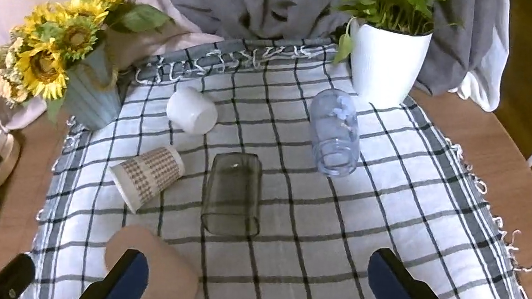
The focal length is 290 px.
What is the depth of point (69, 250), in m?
0.345
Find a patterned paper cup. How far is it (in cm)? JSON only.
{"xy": [147, 178], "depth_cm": 35.0}
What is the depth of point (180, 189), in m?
0.396
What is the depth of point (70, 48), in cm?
31.8
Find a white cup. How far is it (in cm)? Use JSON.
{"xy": [192, 110], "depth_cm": 42.2}
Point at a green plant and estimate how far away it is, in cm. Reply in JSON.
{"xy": [390, 57], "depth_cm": 37.9}
